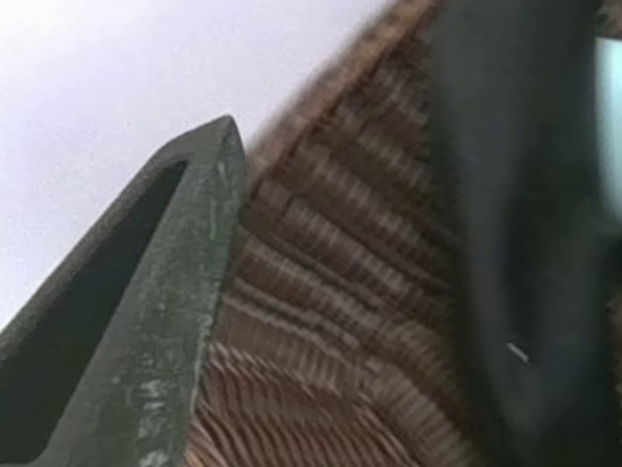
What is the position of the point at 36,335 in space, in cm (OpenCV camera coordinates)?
(-2.3, 0.9, 9.4)

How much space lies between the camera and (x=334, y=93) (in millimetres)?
352

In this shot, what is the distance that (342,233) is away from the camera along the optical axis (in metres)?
0.385

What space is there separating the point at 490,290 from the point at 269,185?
0.099 meters

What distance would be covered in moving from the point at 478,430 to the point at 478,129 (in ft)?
0.436

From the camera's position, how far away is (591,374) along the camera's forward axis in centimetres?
28.8

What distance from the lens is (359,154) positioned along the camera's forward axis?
1.212ft

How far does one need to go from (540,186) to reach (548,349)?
48 millimetres

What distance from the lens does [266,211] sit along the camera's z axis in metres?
0.367

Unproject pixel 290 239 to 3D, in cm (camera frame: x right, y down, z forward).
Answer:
(-0.5, 0.2, 37.8)

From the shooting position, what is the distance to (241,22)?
0.341 m

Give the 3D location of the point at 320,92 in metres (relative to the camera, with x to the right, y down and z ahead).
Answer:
(0.005, -0.050, 0.358)

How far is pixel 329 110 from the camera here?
1.166 feet

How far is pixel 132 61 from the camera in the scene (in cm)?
33.4

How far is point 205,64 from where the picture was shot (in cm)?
34.5

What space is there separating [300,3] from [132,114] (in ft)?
0.216
